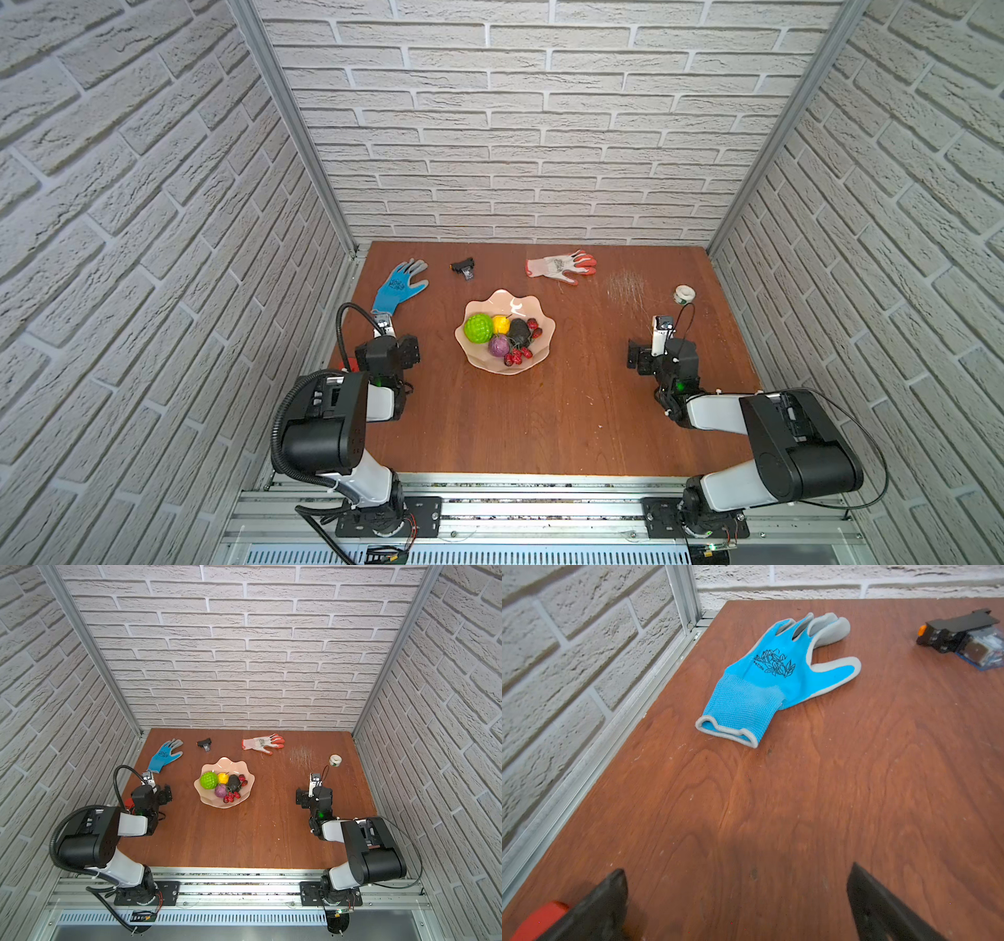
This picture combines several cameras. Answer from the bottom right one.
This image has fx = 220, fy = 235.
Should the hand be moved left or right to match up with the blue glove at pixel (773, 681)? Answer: right
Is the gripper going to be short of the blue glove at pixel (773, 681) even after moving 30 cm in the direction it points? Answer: No.
